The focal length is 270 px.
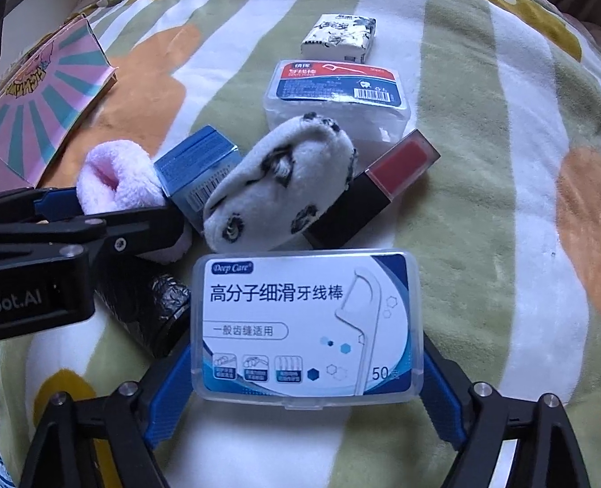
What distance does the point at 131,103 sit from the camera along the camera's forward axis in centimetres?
19.0

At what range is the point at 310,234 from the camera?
0.123m

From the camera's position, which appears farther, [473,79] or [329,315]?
[473,79]

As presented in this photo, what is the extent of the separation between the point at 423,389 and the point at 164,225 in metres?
0.127

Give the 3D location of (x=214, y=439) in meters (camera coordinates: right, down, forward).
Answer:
(-0.039, 0.086, 0.094)

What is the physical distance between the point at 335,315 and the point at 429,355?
3.9 cm

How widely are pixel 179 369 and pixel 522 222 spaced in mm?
186

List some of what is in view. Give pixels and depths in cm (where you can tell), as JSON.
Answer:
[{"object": "clear Deep Care floss-pick box", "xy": [307, 324]}, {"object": "tissue pack", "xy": [340, 38], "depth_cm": 15.8}, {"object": "red-labelled floss box", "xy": [339, 93], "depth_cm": 12.9}, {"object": "blue box", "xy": [199, 174], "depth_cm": 11.4}, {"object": "white spotted sock", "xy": [280, 191], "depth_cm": 9.4}]

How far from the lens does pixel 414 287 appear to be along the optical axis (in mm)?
90

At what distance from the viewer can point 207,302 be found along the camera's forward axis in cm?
9.3

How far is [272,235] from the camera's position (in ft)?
0.341

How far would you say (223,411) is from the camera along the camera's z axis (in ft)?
0.330

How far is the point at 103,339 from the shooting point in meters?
0.118

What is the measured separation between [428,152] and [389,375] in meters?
0.111

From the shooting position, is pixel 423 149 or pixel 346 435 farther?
pixel 423 149

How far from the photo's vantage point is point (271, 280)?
0.306ft

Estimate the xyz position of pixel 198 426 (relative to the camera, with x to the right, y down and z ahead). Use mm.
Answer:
(-47, 82, 97)

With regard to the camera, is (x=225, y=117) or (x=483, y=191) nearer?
(x=483, y=191)
